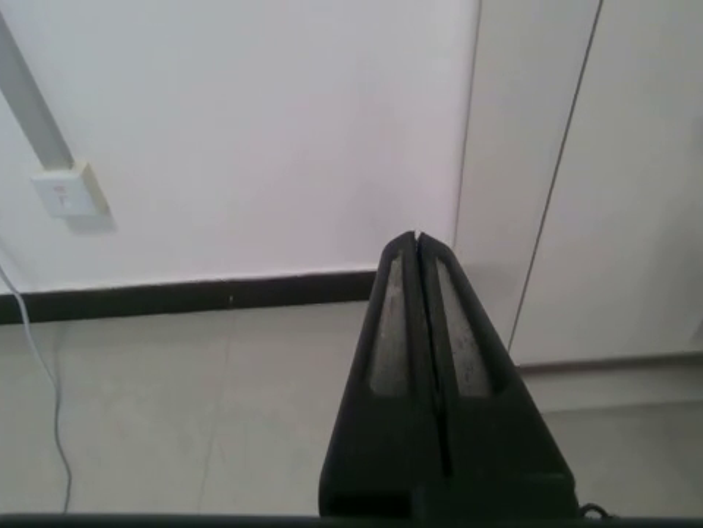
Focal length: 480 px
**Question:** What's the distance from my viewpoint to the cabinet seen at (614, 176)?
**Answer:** Maybe 37.0 cm.

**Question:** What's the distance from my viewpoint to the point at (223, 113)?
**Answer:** Maybe 55.6 cm.

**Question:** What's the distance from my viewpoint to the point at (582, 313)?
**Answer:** Maybe 47.6 cm.

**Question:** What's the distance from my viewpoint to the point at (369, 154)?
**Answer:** Maybe 59.5 cm.

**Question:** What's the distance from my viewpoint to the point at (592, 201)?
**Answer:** Maybe 38.5 cm.

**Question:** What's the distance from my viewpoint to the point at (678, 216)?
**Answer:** Maybe 40.3 cm.

